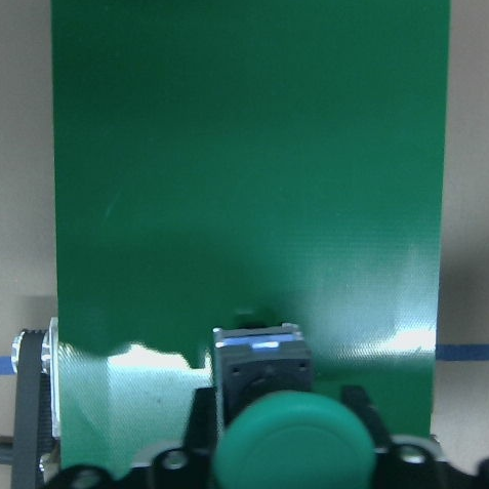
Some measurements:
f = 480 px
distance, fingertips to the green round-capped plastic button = 4.8 cm.
